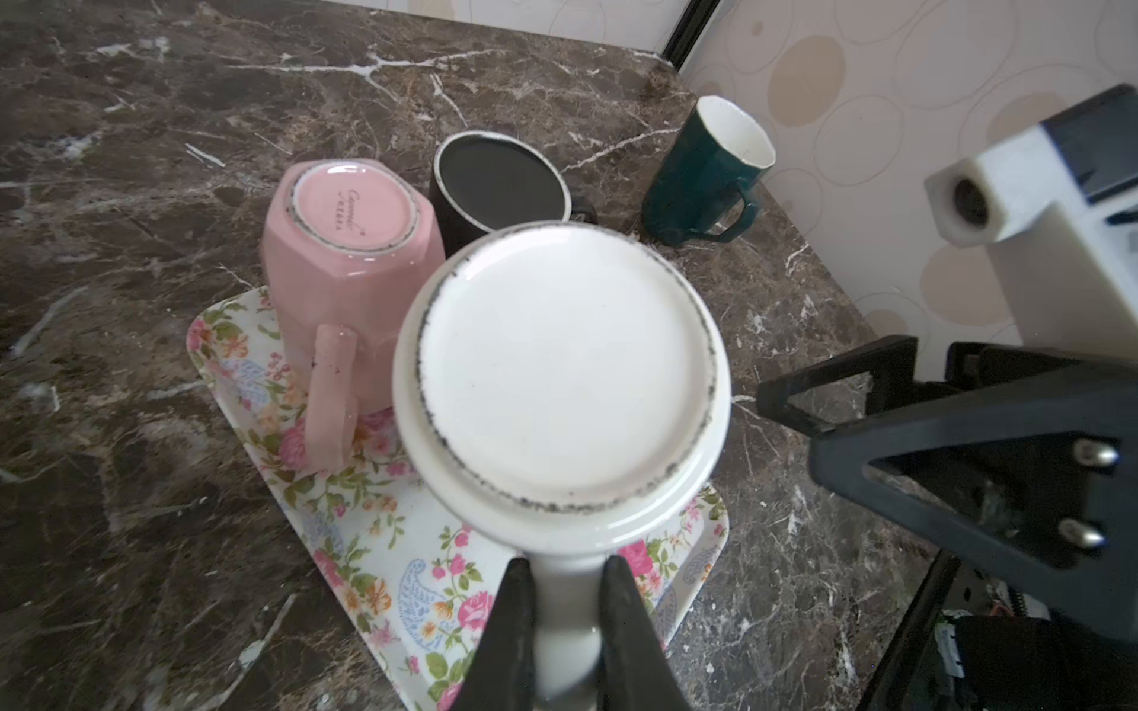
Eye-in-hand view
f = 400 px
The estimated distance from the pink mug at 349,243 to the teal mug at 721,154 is 297 mm.
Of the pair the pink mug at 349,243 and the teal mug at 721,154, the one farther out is the teal mug.
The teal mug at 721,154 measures 93 mm across.
